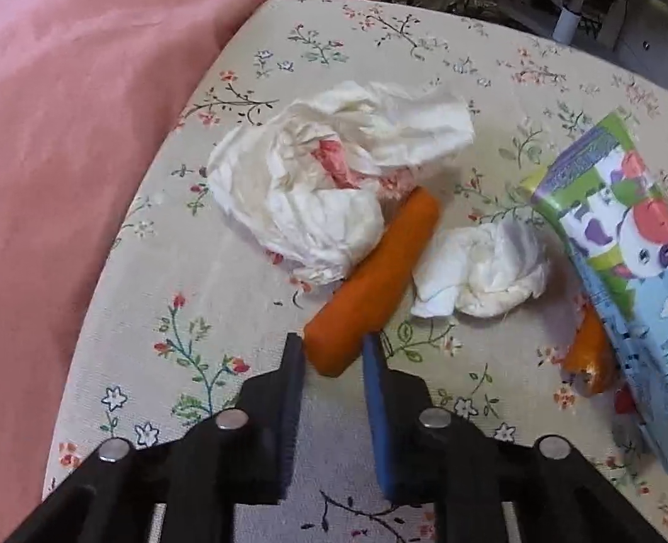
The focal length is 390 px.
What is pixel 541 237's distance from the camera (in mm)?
161

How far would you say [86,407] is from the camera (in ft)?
0.380

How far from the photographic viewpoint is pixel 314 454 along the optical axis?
0.386 feet

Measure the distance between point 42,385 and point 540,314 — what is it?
0.204 metres

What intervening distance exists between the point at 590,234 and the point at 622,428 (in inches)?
3.63

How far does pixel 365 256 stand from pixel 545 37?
3.182 feet

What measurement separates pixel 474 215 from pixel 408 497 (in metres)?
0.129

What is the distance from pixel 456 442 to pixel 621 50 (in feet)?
4.108

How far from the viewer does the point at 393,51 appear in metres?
0.221

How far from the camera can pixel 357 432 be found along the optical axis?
122 mm

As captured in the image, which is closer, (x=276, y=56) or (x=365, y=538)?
(x=365, y=538)

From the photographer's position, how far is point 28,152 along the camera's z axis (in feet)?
0.435

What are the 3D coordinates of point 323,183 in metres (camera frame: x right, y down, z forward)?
(-0.004, -0.032, 0.137)

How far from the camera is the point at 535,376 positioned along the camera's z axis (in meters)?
0.133

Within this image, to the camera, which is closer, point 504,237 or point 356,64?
point 504,237

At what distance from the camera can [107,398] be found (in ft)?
0.389

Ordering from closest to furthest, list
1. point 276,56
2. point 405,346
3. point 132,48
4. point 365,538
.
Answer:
point 365,538, point 405,346, point 132,48, point 276,56

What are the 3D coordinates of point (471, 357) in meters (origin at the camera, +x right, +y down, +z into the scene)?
(0.051, 0.033, 0.136)

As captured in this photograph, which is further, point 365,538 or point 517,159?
point 517,159

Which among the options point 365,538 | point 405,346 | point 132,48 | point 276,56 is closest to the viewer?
point 365,538

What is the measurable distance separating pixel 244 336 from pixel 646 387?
0.147 m

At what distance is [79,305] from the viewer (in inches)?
5.28

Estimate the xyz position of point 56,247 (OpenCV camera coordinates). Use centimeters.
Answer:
(-11.7, -0.8, 13.3)
